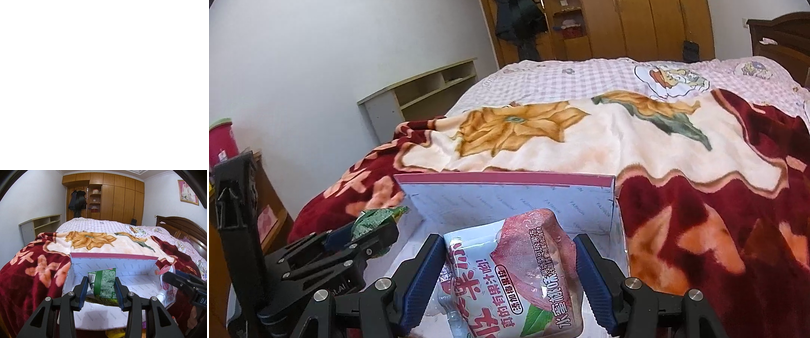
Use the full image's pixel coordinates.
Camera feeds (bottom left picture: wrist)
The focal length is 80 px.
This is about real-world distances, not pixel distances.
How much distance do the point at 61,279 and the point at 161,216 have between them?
2.525 m

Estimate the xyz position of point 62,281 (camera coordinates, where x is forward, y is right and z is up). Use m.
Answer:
(0.204, -0.107, -0.066)

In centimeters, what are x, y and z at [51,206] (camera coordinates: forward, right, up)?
(158.3, -140.8, 147.5)

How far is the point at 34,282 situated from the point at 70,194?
362.8 cm

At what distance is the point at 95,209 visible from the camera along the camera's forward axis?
2.526m

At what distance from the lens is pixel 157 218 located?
157.0cm

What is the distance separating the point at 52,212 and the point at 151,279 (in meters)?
2.627

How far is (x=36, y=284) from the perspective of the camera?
173 mm

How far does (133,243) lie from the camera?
0.476m

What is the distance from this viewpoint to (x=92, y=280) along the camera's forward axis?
0.108 metres

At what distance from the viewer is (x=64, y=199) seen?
230.7cm

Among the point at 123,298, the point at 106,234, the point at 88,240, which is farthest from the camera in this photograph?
the point at 106,234

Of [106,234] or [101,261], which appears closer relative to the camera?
[101,261]

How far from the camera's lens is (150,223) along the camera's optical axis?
6.609 feet

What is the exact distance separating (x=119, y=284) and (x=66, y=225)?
3.264 ft

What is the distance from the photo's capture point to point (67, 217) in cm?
289.0

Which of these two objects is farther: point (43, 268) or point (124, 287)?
point (43, 268)
